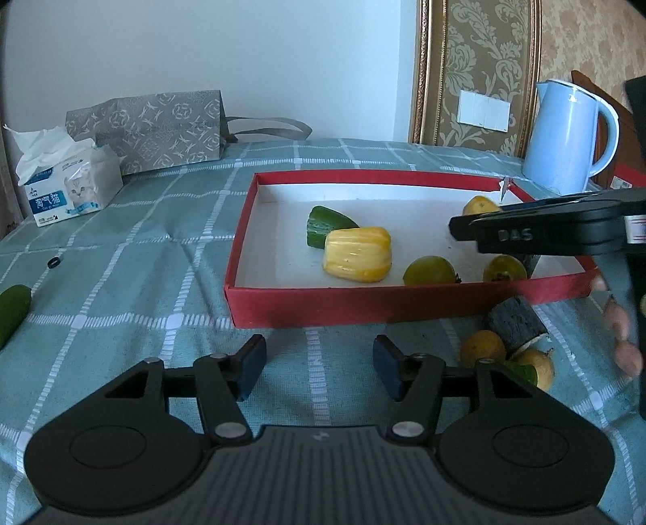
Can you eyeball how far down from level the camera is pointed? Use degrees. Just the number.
36
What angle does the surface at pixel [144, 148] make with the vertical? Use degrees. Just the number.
24
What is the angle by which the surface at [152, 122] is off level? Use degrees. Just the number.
87
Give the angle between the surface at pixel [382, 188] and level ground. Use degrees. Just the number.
69
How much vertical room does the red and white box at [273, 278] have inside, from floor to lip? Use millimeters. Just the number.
30
